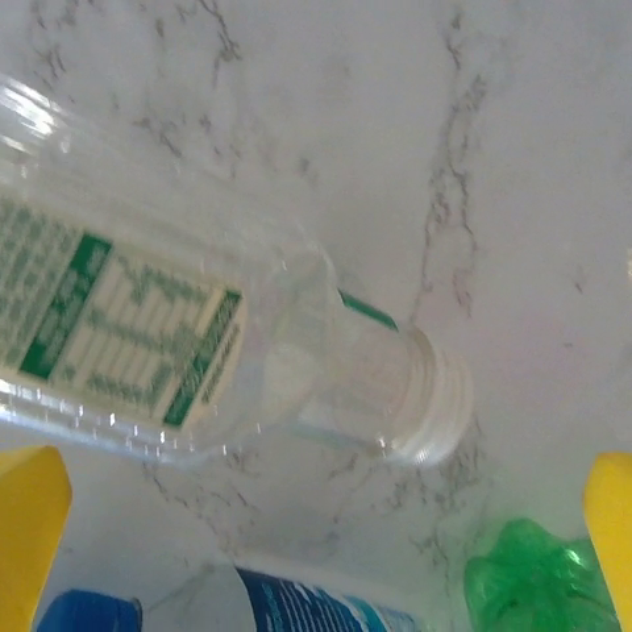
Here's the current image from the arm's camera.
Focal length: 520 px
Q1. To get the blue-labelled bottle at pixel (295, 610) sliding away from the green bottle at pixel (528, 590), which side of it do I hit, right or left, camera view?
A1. Right.

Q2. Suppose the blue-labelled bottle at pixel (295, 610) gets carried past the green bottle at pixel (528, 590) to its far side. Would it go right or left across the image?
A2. Right.

